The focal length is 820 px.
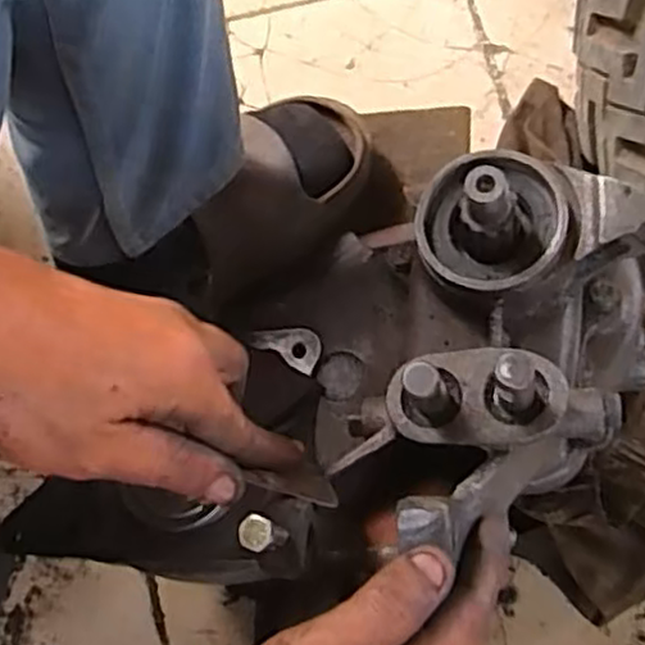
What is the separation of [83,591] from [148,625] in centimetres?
5.8

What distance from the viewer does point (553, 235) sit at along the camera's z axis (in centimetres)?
39.3

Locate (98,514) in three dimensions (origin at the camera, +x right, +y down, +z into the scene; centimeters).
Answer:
(-13.3, 11.5, 48.8)

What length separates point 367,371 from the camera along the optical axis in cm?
48.9

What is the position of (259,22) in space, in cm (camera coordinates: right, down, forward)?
(-5.6, -27.3, 78.1)

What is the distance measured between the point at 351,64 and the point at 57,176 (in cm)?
35.1

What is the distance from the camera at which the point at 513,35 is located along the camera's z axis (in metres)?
0.78

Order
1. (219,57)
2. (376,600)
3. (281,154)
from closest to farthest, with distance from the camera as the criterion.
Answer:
(376,600) → (219,57) → (281,154)

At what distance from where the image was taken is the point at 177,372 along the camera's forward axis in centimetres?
29.6

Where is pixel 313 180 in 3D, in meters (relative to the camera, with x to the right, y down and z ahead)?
(-0.006, -0.106, 0.628)

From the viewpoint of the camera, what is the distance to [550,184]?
0.40 m

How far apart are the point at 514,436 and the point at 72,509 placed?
0.908ft

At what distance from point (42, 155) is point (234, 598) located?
35.7 cm

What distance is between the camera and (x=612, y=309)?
451 millimetres

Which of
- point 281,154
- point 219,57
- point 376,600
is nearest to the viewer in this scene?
point 376,600

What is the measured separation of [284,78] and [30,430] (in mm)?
561

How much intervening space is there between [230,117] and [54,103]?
12.8cm

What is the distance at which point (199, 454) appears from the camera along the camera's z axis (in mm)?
322

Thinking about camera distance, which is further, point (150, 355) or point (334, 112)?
point (334, 112)

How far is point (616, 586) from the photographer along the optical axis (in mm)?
580

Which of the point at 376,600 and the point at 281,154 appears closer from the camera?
the point at 376,600

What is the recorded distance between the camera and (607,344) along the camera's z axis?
1.549 ft

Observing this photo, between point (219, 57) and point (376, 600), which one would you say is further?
point (219, 57)
